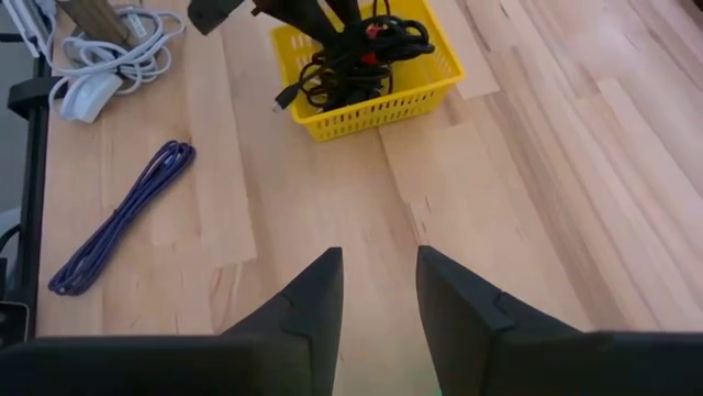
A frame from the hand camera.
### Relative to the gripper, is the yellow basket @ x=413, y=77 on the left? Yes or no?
no

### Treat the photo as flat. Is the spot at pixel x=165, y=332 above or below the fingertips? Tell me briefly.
The spot at pixel x=165, y=332 appears below the fingertips in the photo.

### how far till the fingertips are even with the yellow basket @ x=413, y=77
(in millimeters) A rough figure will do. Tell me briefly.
290mm.

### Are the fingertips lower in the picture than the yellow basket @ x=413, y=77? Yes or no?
Yes.

